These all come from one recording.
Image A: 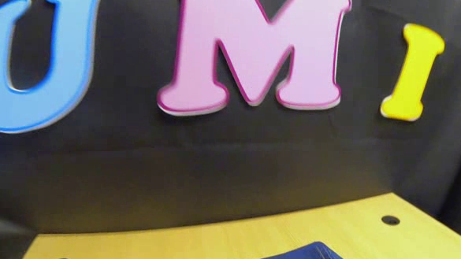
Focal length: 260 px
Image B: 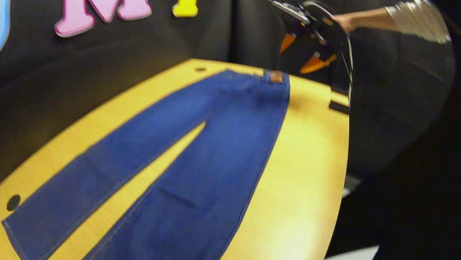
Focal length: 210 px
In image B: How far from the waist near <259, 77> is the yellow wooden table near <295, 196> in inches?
24.0 inches.
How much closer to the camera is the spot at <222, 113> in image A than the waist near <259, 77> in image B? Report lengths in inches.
15.1 inches.
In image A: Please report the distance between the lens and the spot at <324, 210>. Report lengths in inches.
23.8 inches.
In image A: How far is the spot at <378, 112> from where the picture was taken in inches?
20.7 inches.
